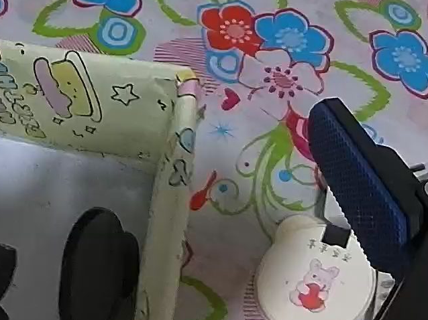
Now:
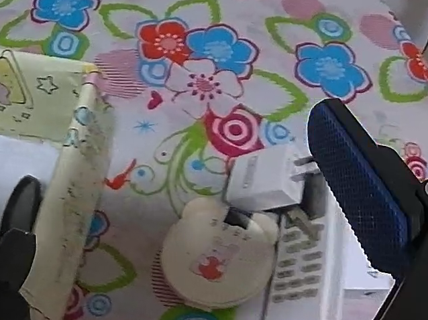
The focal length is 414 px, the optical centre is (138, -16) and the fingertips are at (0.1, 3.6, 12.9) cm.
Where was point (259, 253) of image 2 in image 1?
[361, 274]
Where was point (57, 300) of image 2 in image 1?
out of view
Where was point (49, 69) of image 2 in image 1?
[127, 76]
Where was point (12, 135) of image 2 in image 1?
[67, 150]
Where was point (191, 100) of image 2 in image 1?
[270, 98]
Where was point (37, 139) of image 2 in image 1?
[99, 154]
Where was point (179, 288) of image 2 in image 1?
out of view
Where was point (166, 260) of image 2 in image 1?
[262, 291]
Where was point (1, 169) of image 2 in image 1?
[55, 191]
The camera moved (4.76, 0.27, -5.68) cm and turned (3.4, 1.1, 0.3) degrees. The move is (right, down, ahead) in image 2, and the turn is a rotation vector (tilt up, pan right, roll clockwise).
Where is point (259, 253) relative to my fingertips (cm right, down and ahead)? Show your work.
Same point in image 1: (361, 274)
Lens distortion: too large to triangulate
Estimated depth: about 21.9 cm
Right of the camera: about 7.9 cm
Down from the camera: about 17.5 cm
Offset = (right, down, depth) - fingertips = (7.9, 17.5, 21.9) - (0.1, 3.6, 12.9) = (7.8, 13.9, 9.0) cm
Between the fingers? no
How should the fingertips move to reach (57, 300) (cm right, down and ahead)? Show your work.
Same point in image 1: out of view, so can't triangulate
Estimated depth: about 16.6 cm
Right of the camera: about -4.2 cm
Down from the camera: about 16.5 cm
Offset = (right, down, depth) - fingertips = (-4.2, 16.5, 16.6) - (0.1, 3.6, 12.9) = (-4.3, 12.9, 3.7) cm
Between the fingers? no
